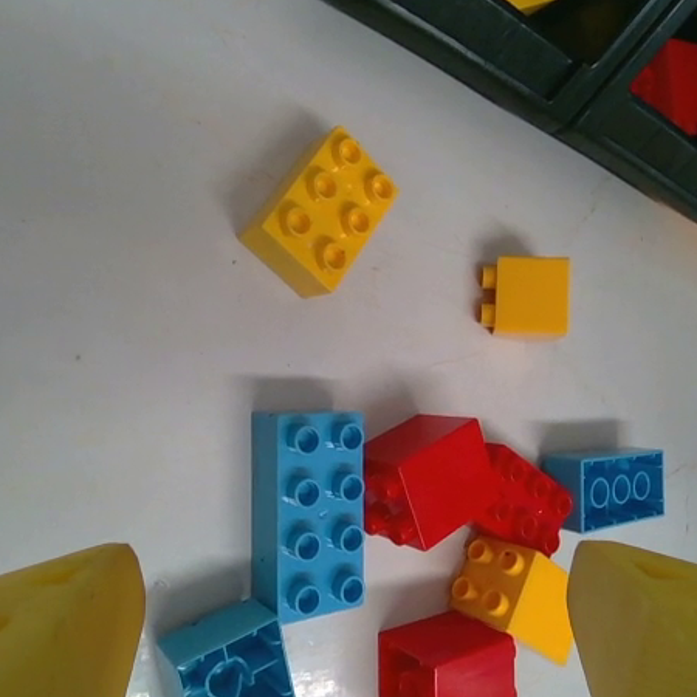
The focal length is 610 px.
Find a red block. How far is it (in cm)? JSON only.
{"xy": [445, 665], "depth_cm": 20.0}
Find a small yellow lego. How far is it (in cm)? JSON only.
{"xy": [310, 231], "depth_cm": 18.9}
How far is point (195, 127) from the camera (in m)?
0.194
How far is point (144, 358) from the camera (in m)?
0.182
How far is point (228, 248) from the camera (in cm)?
19.9
